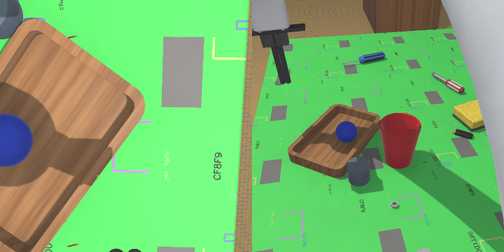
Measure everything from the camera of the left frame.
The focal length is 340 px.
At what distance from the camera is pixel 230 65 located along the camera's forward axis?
10.33 inches

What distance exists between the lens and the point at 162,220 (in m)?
0.278

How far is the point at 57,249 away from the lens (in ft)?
0.933

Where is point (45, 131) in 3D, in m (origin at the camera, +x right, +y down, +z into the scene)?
(-0.065, 0.004, 0.271)

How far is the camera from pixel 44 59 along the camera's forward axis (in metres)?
0.265

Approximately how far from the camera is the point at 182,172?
27.3cm

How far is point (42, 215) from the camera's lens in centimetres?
27.9

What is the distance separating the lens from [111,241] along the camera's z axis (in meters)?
0.282

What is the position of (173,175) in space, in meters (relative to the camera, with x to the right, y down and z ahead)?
(0.038, 0.040, 0.273)

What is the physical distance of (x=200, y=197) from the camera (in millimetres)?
274

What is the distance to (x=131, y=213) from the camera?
27.8cm

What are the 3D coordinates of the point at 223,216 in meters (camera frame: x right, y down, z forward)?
(0.081, 0.074, 0.275)
